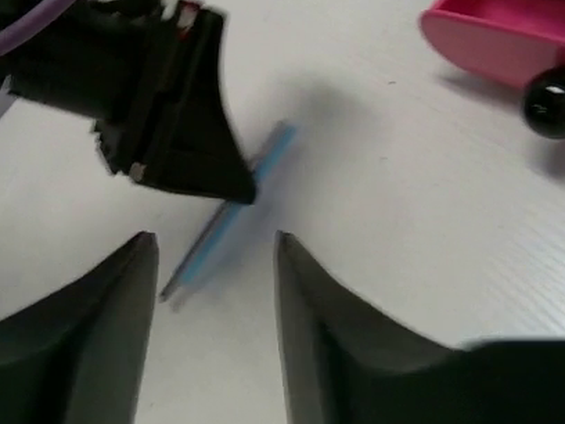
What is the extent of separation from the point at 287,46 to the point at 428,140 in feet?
0.551

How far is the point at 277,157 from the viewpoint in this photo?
370 mm

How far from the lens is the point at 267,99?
41.0cm

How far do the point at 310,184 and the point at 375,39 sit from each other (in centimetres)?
11.4

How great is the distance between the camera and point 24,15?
0.668ft

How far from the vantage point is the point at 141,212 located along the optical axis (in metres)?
0.439

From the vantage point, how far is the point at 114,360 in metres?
0.095

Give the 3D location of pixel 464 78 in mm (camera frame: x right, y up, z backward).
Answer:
(104, 77, -315)

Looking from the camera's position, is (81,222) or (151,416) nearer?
(151,416)

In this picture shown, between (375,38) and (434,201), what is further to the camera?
(375,38)

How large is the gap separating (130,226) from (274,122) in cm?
14.9

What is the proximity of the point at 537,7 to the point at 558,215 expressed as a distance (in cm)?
12.1

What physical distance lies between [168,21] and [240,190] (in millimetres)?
114

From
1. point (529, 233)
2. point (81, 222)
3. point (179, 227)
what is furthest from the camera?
point (81, 222)

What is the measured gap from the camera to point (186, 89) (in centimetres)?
26.9

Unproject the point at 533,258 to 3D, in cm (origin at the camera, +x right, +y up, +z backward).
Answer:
(11.0, -2.0, -24.9)

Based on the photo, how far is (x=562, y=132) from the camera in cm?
23.5

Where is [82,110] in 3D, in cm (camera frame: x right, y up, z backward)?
(-10.2, 5.2, -26.7)

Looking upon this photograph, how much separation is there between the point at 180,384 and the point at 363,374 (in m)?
0.303

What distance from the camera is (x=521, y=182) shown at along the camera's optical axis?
10.56 inches

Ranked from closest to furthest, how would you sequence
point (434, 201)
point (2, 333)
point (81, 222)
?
point (2, 333)
point (434, 201)
point (81, 222)

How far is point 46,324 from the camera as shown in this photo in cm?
8.1

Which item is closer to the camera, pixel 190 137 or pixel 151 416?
pixel 190 137
